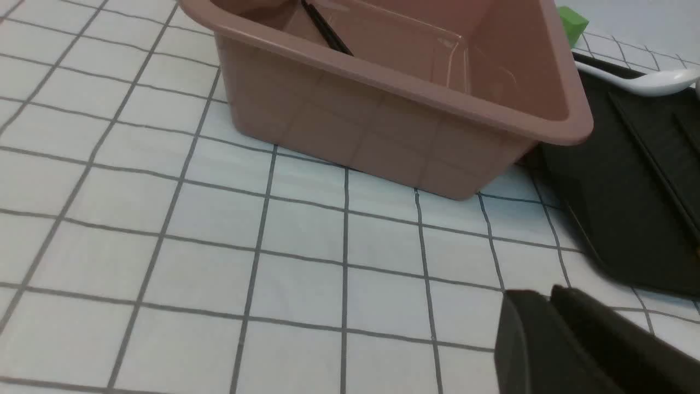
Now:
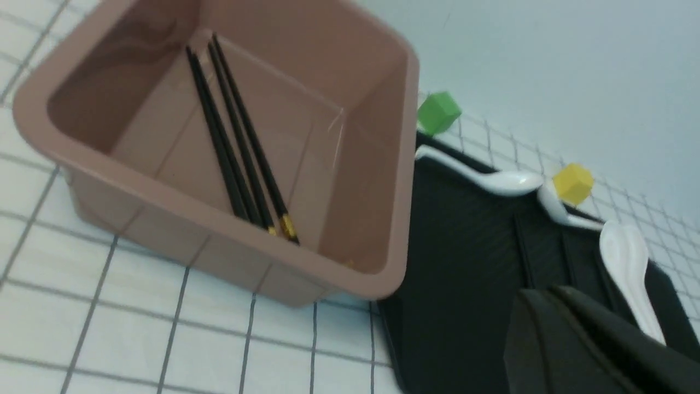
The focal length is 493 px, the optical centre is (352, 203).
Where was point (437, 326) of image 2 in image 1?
[622, 213]
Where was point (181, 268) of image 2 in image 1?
[341, 169]
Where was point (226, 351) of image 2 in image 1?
[401, 236]
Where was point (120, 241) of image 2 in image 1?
[280, 149]
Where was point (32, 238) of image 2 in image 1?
[200, 148]
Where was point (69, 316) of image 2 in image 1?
[246, 208]
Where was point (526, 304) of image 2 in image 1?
on the gripper
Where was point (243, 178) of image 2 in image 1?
hidden
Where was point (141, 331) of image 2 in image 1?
[316, 220]
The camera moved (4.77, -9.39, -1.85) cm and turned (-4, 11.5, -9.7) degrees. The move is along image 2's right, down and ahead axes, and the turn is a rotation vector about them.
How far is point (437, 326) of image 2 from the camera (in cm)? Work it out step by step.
Same point in image 1: (622, 213)
Lens distortion: small
With the camera's turn undone = (622, 213) rotated by (4, -11.5, 9.7) degrees = (503, 213)
Parallax in y = 213 - 326 = -113 px
Pixels from centre = 213 - 203 = 10 px
Depth = (focal length * move down - pixels from centre * move ahead) / parallax = (493 * (-9.39) - 10 * (-1.85)) / (-113) = (-4629.27 - (-18.5)) / (-113) = -4610.77 / (-113) = 40.8 cm
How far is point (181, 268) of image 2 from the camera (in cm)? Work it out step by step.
Same point in image 1: (341, 169)
Lens distortion: small
With the camera's turn undone = (341, 169) rotated by (4, -11.5, 9.7) degrees = (249, 123)
Parallax in y = 123 - 268 = -145 px
Pixels from centre = 123 - 203 = -80 px
Depth = (focal length * move down - pixels from centre * move ahead) / parallax = (493 * (-9.39) - (-80) * (-1.85)) / (-145) = (-4629.27 - 148) / (-145) = -4777.27 / (-145) = 32.9 cm
